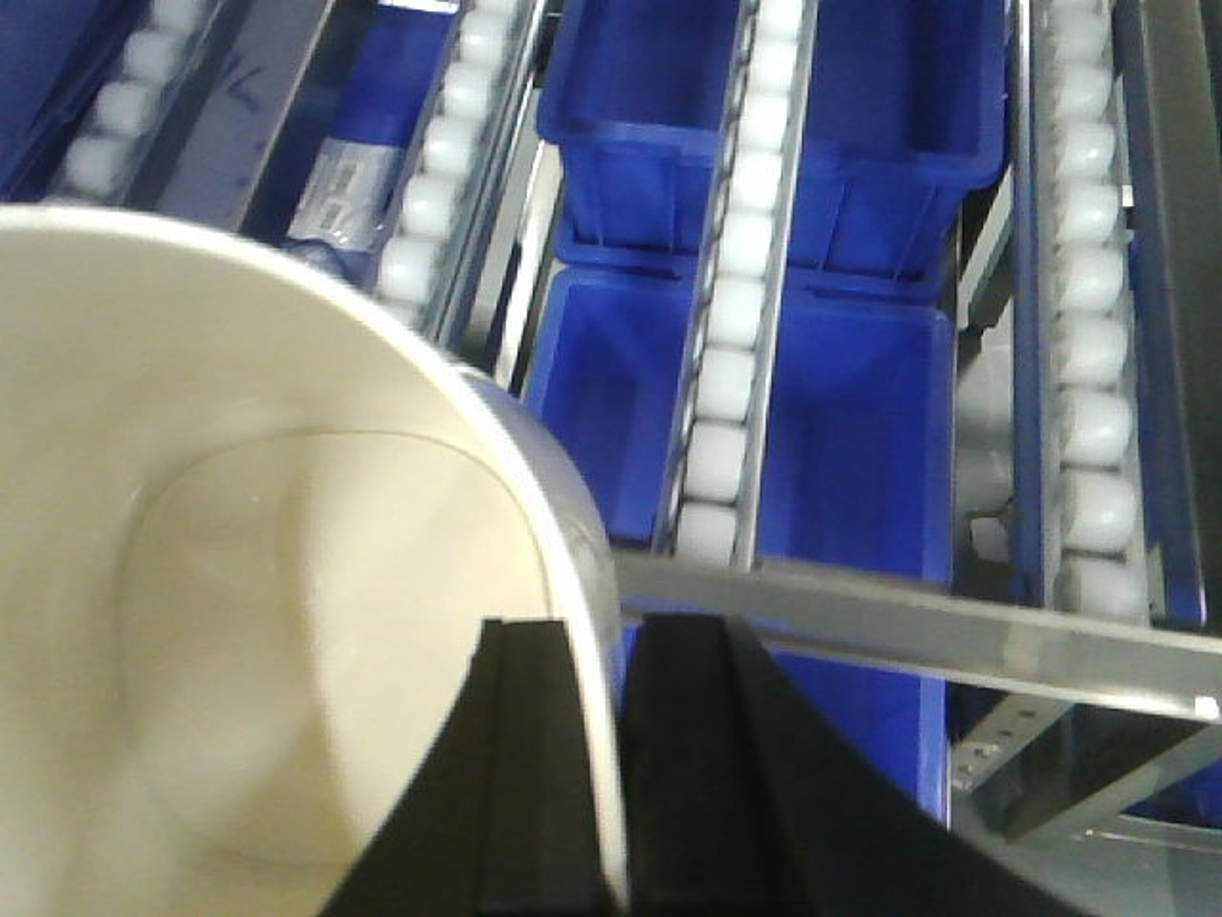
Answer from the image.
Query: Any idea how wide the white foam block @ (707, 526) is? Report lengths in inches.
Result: About 1 inch.
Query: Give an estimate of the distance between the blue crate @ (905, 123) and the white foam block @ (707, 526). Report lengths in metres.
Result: About 0.63 metres.
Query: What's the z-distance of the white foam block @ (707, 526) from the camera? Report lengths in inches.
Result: About 15 inches.
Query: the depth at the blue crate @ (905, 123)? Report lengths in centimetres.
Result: About 87 centimetres.
